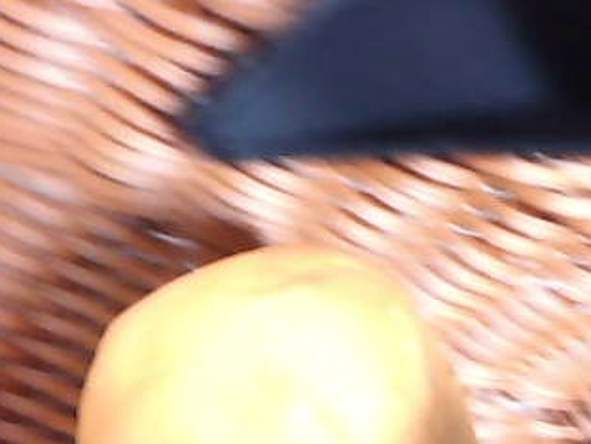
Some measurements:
> Estimate depth: pixel (222, 224). (in mm)
The camera is 208 mm from pixel (222, 224).
> Which one's further back, pixel (391, 407) or pixel (247, 196)?
Pixel (247, 196) is farther.
> What's the camera depth reading for pixel (91, 441), in mm?
102 mm, roughly.
> Going by depth from the camera, is pixel (425, 382) the nearer one relative to pixel (55, 55)? (yes/no)
Yes
